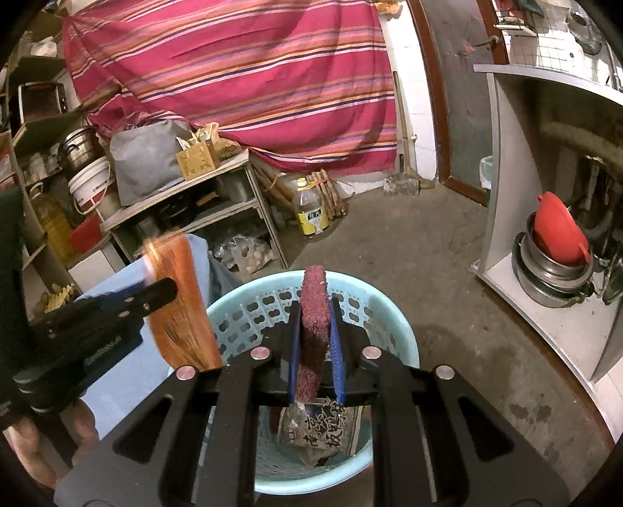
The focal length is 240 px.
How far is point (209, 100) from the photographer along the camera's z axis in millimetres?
1014

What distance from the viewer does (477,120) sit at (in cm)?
94.1

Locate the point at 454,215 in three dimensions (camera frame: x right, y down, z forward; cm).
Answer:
(81.3, -19.2, 118.6)

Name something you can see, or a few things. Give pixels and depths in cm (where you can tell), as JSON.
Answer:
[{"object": "dark printed wrapper", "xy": [315, 429], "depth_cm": 27.6}, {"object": "red lid", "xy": [557, 254]}, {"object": "light blue perforated basket", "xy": [241, 312], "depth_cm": 30.0}]

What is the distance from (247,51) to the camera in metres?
0.916

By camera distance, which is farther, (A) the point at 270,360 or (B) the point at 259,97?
(B) the point at 259,97

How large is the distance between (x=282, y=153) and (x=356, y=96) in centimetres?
57.0

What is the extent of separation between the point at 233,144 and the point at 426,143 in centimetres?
125.5

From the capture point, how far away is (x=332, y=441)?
260 mm

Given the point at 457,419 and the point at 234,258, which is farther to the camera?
the point at 234,258

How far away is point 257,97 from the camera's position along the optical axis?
1.081m

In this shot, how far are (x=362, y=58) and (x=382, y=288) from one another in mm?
1293

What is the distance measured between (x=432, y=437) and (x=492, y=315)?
876mm

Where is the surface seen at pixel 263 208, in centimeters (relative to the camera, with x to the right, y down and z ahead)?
(-20.8, -17.7, 102.0)

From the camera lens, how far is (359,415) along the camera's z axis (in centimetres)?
27.0

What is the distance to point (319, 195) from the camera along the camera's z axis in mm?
1260

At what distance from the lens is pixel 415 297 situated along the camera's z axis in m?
0.843

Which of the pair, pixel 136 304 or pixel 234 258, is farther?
pixel 234 258
